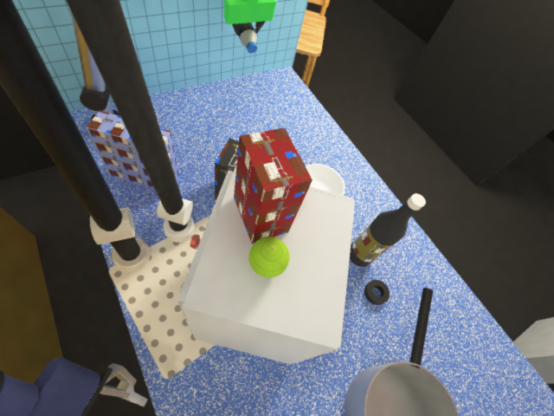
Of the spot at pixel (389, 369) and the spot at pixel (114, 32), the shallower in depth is the spot at pixel (114, 32).
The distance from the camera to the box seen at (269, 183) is 36.9 cm.
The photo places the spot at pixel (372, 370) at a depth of 66.5 cm.
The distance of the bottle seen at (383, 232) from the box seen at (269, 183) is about 43.4 cm.
